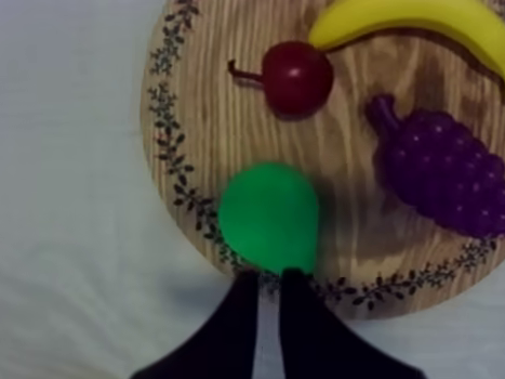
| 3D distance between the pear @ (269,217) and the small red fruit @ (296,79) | 9 centimeters. |
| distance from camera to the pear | 26 centimeters. |
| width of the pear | 7 centimeters. |
